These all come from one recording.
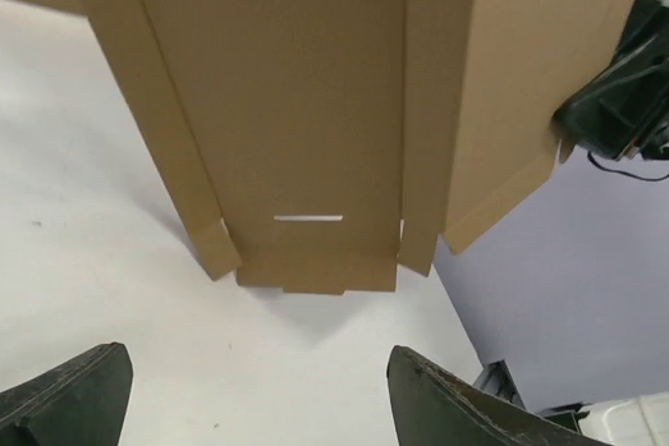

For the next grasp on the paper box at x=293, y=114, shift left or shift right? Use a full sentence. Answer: The side of the gripper that the paper box at x=293, y=114 is on is the right.
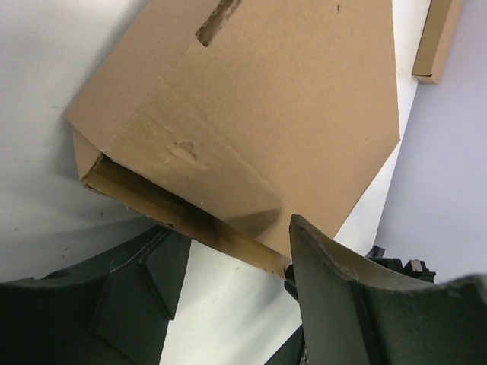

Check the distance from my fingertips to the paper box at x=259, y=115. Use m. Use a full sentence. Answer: Measured from the fingertips, the paper box at x=259, y=115 is 0.057 m away.
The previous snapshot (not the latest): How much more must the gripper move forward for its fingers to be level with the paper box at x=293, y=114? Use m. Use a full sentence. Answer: The forward distance from the fingertips along the gripper's axis to the paper box at x=293, y=114 is 0.172 m.
